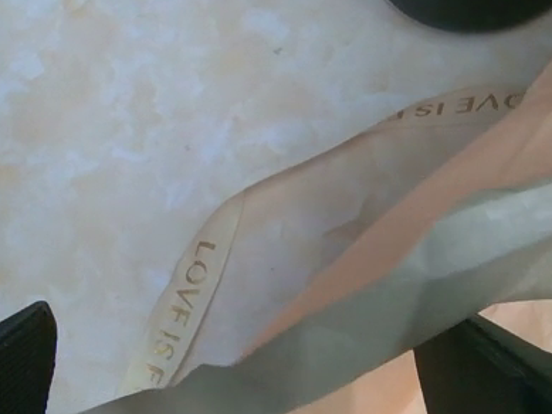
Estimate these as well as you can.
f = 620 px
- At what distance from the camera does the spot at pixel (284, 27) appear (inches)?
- The spot at pixel (284, 27) sits about 12 inches away.
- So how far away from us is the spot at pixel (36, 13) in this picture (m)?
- Maybe 0.33 meters.
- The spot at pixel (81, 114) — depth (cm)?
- Looks like 31 centimeters.
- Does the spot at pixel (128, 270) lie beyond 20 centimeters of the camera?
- yes
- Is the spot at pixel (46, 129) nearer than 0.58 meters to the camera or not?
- yes
